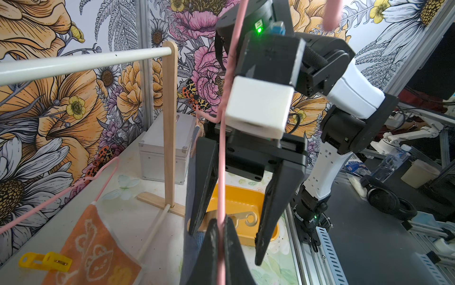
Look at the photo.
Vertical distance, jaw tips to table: 41 cm
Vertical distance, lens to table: 51 cm
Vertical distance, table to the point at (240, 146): 42 cm
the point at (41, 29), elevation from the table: 43 cm
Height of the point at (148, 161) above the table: 9 cm
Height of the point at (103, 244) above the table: 16 cm
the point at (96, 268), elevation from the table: 13 cm
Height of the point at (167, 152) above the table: 23 cm
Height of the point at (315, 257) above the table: 0 cm
